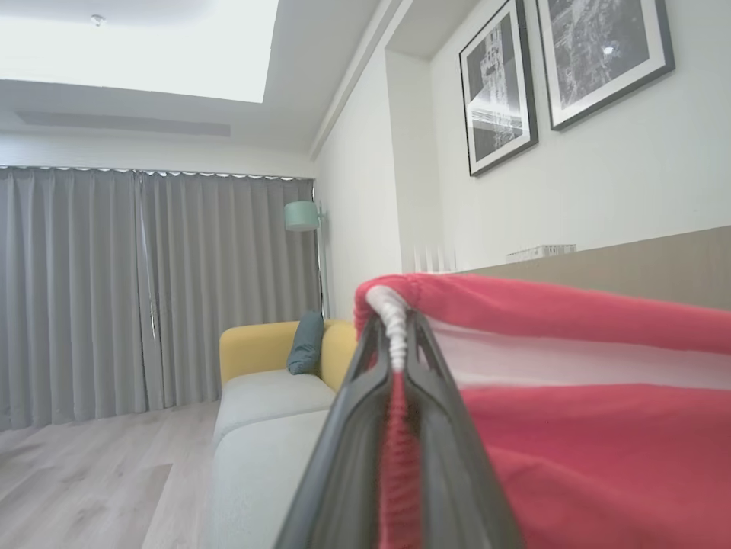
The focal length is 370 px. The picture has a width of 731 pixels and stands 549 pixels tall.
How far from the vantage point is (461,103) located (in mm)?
1893

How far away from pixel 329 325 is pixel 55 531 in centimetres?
155.9

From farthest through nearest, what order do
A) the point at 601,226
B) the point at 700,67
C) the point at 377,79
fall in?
the point at 377,79 > the point at 601,226 > the point at 700,67

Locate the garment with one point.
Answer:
[668,427]

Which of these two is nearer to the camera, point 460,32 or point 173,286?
point 460,32

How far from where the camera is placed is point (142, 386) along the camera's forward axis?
3233 mm

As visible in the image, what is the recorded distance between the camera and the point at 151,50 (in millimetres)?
2445

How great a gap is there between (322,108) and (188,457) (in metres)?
2.678

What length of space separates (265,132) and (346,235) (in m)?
1.407

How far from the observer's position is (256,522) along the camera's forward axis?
0.746 metres

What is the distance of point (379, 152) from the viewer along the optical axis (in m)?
2.229

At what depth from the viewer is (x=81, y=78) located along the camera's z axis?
268.2 centimetres

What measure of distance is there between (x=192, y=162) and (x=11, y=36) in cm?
145.2

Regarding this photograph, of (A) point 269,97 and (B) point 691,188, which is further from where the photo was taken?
(A) point 269,97

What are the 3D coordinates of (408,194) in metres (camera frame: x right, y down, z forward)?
(0.238, -0.438, 2.044)

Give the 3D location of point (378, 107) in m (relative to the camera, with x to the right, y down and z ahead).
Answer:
(0.082, -0.982, 2.225)

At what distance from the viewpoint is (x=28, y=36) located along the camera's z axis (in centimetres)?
227.5

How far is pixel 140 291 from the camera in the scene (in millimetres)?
3317
